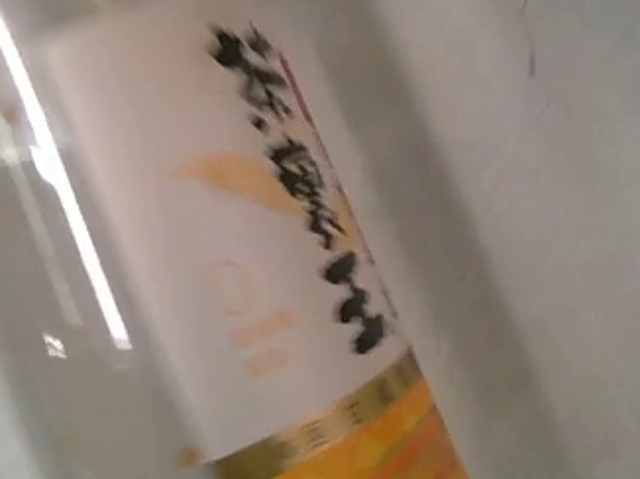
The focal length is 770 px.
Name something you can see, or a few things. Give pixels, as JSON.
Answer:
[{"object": "clear bottle", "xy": [234, 338]}]

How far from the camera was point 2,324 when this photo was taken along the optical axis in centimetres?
15.2

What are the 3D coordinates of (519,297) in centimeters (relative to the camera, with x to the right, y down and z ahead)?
(3.5, 1.0, 14.0)

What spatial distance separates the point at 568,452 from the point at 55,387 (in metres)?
0.10

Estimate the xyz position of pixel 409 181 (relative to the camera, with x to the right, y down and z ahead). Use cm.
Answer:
(1.6, -1.1, 14.1)

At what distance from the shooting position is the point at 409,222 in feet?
0.47

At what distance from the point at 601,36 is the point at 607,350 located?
0.06m

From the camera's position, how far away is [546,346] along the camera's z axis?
14.0 cm

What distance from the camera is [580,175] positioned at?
0.14 m

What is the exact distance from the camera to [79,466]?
151mm

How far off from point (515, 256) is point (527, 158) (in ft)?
0.06

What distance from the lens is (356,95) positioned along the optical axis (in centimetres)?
14.2

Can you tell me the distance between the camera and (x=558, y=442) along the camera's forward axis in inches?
5.53

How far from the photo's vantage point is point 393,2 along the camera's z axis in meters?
0.14
